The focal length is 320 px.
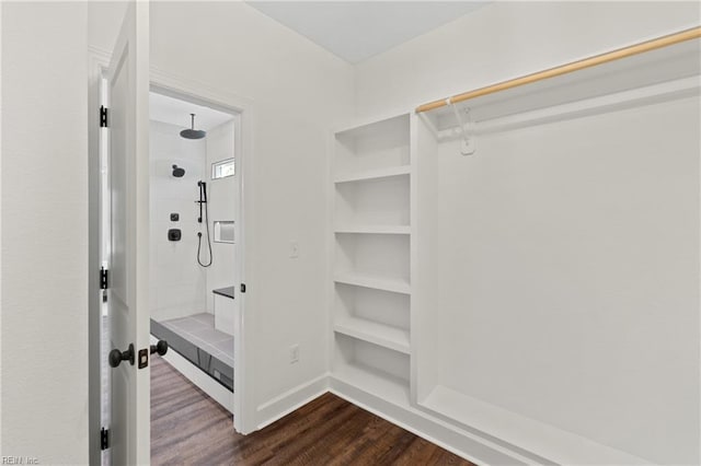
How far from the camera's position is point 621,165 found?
5.15 feet

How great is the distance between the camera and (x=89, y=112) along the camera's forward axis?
1.38 meters

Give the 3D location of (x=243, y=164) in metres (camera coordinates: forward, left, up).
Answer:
(1.98, 0.66, 0.42)

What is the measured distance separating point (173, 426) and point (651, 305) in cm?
278

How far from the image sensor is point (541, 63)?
1789 millimetres

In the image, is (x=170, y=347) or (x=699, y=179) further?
(x=170, y=347)

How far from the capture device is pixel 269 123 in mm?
2104

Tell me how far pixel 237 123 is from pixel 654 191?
2.27 meters

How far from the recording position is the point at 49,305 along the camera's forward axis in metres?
0.86

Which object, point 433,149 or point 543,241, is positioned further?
point 433,149

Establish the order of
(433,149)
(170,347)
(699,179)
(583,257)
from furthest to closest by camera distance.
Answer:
(170,347), (433,149), (583,257), (699,179)

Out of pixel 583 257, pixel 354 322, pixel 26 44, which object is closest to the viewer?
pixel 26 44

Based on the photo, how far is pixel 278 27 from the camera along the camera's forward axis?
216 cm

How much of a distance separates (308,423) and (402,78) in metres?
2.52

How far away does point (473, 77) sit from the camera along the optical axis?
204cm

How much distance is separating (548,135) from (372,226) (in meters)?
1.17

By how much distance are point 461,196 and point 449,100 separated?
60 cm

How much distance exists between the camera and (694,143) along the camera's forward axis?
141 centimetres

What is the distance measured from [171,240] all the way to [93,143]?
3156mm

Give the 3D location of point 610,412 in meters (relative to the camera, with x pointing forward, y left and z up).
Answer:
(1.61, -1.31, -0.91)

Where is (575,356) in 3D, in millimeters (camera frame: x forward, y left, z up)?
(1701, -1200, -657)

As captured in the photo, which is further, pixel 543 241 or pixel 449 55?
pixel 449 55

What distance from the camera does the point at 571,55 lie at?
170cm
